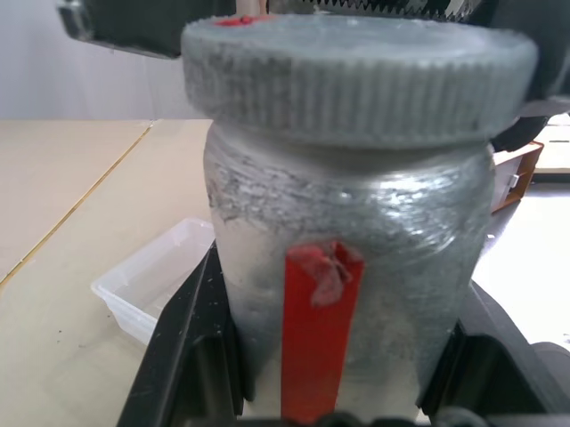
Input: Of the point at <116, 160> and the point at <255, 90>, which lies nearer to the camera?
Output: point at <255, 90>
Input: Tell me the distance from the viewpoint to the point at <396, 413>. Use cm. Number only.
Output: 6.6
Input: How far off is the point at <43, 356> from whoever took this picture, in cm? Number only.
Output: 23.4
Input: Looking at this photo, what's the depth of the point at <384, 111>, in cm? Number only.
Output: 4.8
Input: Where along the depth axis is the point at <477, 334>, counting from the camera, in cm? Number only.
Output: 5.9
